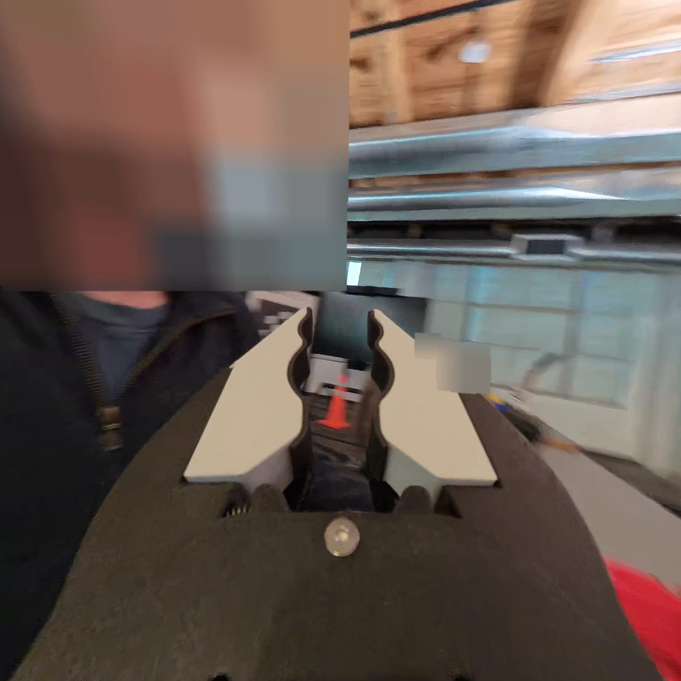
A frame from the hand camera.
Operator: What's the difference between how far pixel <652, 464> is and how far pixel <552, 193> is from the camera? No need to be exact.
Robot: About 1.1 metres.
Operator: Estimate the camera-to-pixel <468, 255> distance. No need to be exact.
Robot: About 4.4 metres.
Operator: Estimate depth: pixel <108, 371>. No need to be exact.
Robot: About 0.2 metres.
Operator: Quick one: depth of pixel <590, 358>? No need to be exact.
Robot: About 4.4 metres.
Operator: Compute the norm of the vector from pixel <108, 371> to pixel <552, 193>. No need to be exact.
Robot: About 3.6 metres.
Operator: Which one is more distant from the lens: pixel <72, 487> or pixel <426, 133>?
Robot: Pixel <426, 133>.
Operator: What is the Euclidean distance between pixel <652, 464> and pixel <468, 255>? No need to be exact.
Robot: About 3.8 metres.
